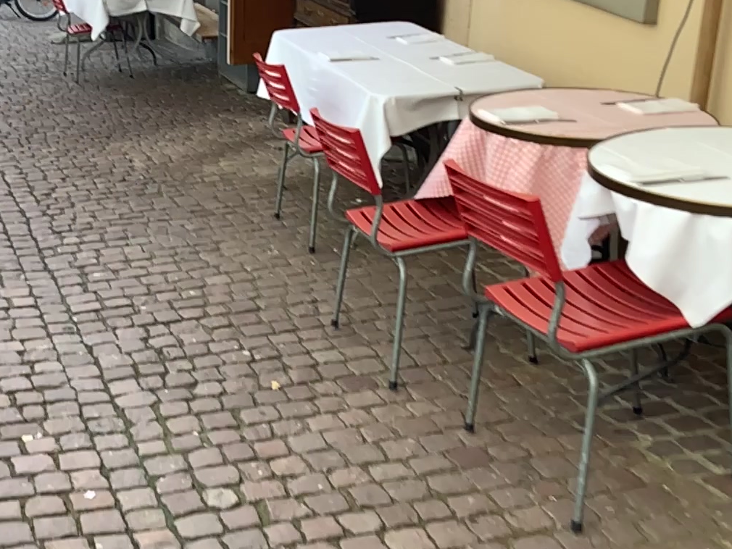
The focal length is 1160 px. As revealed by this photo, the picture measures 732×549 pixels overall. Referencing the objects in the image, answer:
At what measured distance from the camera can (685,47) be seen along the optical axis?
14.5 ft

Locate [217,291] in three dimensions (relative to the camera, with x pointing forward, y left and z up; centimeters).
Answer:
(418, 54, -6)

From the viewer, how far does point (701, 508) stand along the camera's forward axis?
109 inches

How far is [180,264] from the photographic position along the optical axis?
4465 mm

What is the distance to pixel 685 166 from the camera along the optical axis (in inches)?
112

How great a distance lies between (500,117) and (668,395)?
3.01ft

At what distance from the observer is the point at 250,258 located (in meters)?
4.54

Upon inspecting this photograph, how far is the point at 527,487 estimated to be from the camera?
2866 millimetres

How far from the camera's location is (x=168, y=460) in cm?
295

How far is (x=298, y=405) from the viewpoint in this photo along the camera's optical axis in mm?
3280

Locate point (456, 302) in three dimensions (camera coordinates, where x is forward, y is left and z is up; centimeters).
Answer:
(410, -31, -10)

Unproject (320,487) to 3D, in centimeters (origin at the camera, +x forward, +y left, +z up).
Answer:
(284, 11, -51)

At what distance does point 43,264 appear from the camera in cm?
442
